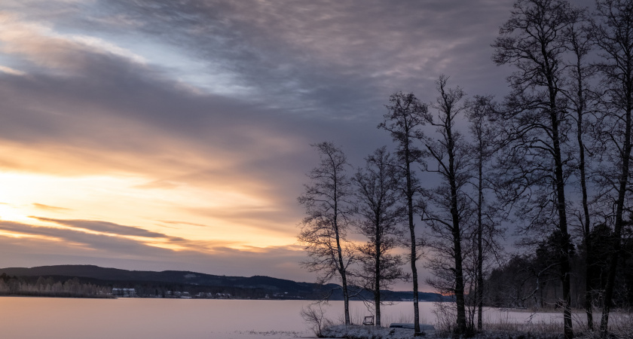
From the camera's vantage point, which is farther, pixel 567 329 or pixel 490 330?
pixel 490 330

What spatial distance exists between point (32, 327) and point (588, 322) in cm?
5338

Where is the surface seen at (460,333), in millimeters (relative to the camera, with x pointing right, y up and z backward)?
(8911, -10174, -31516)

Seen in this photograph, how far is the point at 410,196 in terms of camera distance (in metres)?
36.2

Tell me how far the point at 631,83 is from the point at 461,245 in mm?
14105

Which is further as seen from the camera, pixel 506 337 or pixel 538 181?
pixel 506 337

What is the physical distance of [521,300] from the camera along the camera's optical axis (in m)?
25.1

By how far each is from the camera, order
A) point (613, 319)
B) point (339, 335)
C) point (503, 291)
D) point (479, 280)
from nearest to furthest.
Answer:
point (613, 319) → point (503, 291) → point (479, 280) → point (339, 335)

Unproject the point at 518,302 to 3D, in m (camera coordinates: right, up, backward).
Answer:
(10.16, -6.68, -25.48)

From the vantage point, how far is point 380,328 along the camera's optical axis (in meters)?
38.6

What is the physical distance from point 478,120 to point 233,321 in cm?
5651

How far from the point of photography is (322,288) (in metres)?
42.5

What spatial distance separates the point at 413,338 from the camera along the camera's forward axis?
33750 mm

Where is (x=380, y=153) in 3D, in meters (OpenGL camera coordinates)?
(5.36, 1.36, -42.75)

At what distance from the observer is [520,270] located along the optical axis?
83.2 feet

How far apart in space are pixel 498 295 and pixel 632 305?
123 ft

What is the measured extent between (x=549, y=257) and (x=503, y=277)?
1808cm

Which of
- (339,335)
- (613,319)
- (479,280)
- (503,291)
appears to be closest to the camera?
(613,319)

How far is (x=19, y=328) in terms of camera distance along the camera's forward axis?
51688 mm

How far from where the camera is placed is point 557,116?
2570 centimetres

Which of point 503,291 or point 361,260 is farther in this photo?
point 361,260

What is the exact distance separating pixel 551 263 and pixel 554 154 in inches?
219

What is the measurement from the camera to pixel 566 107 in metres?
25.1
